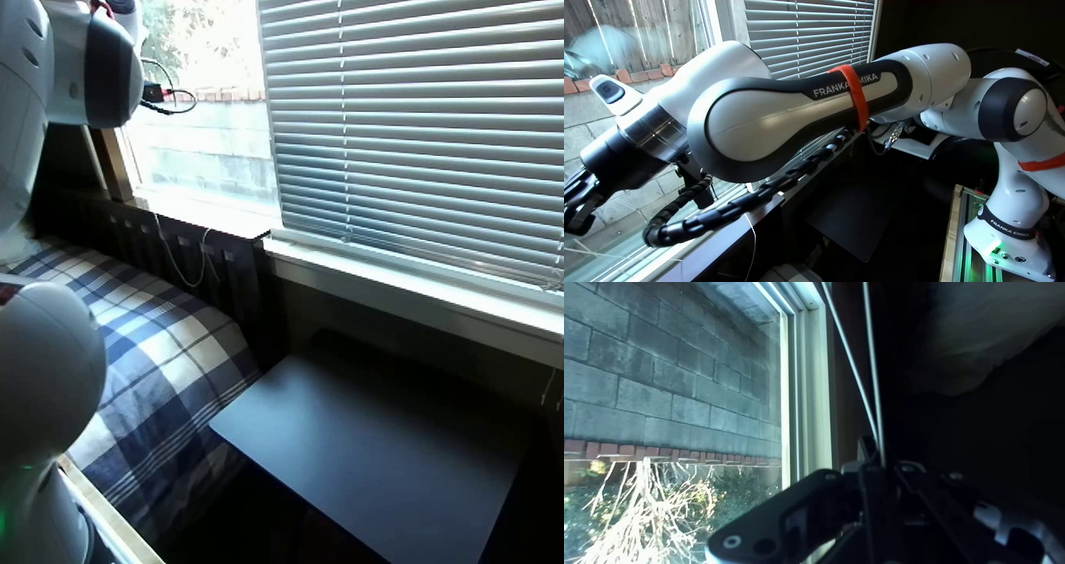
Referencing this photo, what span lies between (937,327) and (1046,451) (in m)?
0.657

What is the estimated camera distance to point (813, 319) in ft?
1.954

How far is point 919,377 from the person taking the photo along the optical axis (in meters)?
1.130

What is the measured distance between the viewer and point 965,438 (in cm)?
125.3

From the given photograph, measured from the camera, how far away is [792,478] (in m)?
0.522

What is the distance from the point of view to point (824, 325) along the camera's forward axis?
1.896ft

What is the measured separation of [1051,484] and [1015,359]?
483mm

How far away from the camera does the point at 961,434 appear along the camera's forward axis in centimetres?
125.8

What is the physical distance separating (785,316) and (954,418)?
0.974m

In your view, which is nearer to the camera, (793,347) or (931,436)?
(793,347)

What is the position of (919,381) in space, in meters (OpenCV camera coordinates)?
(0.416, -0.162, 1.164)

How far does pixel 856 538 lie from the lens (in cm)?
8.8

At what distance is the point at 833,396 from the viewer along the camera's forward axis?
0.549m

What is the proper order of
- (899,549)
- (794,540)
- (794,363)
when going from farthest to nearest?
(794,363) → (794,540) → (899,549)

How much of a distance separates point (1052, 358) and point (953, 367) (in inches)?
14.03

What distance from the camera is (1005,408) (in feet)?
3.809

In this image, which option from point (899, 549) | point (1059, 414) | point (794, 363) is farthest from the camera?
point (1059, 414)

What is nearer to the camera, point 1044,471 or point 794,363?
point 794,363

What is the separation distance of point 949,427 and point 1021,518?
129.6 cm

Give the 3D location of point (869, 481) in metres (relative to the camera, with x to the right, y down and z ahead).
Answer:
(0.022, 0.023, 0.116)

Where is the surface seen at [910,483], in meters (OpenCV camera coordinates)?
(0.038, 0.024, 0.115)

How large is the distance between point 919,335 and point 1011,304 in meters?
0.256

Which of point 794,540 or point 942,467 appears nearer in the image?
point 794,540
